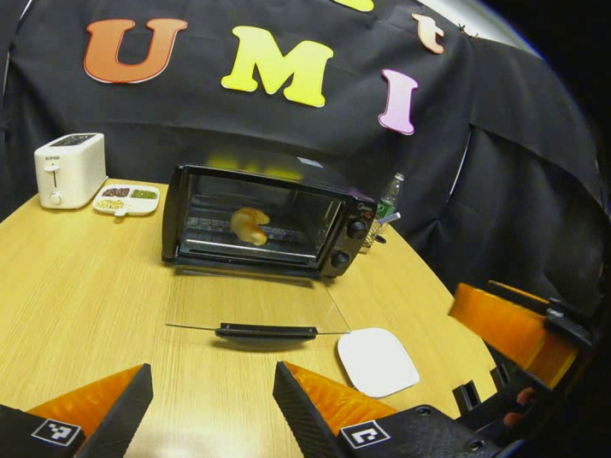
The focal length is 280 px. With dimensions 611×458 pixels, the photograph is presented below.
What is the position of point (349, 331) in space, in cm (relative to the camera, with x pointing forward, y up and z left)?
(39.6, -17.5, -7.8)

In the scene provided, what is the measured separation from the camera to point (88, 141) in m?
0.441

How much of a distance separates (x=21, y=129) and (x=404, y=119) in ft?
4.207

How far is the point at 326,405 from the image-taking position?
0.095 meters

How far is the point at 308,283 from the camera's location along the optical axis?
477mm

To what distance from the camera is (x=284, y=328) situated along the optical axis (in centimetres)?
31.6

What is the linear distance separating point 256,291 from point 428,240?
0.990 meters

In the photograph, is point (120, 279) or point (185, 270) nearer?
point (120, 279)

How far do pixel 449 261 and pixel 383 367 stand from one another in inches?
34.52

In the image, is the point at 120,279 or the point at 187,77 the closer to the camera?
the point at 120,279

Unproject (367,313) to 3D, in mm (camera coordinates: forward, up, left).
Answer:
(459, -162, -119)

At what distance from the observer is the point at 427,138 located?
3.157ft

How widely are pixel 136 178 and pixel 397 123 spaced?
0.923 metres

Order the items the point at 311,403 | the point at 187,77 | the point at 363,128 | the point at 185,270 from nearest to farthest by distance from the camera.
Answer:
the point at 311,403 → the point at 185,270 → the point at 187,77 → the point at 363,128

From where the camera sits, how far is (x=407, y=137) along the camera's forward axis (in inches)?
37.33

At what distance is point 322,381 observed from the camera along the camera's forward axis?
119 mm

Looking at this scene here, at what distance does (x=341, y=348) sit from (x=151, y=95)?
831 mm

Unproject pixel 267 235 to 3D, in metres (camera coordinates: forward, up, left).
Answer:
(0.472, -0.013, 0.065)

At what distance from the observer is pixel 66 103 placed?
1.577 feet

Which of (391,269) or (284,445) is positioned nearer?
(284,445)

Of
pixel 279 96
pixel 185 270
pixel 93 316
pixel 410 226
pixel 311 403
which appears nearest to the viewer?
pixel 311 403

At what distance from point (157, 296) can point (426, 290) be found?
1.908ft

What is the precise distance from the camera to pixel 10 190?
0.451 metres
